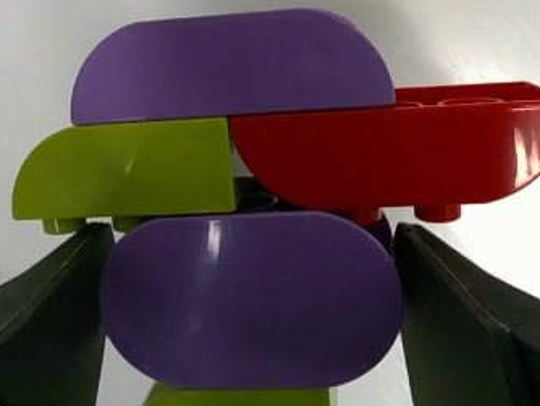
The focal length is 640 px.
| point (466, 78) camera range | 23.3 centimetres. |
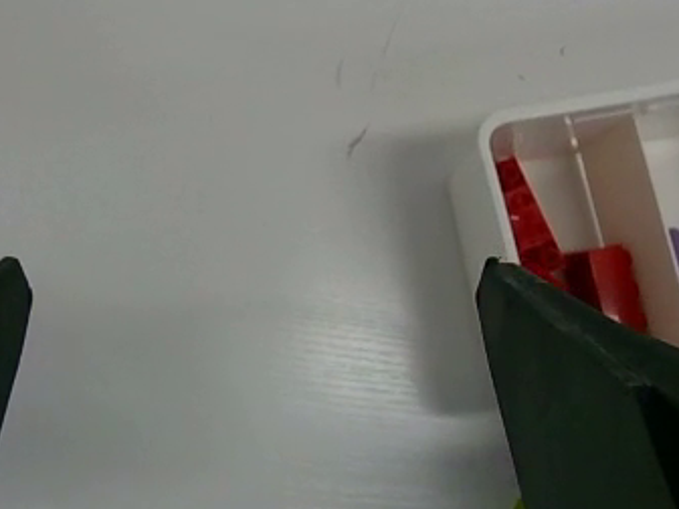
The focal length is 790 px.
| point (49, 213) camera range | 40.0 centimetres. |
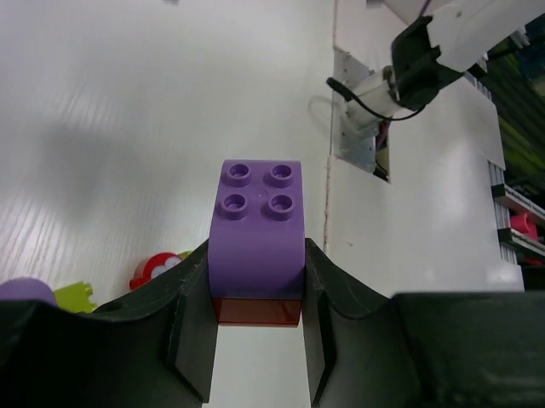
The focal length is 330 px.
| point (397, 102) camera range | 45.3 centimetres. |
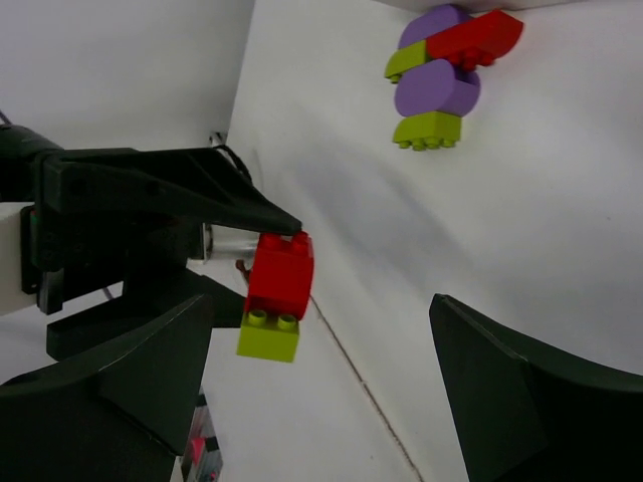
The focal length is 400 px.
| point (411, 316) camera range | 36.2 centimetres. |
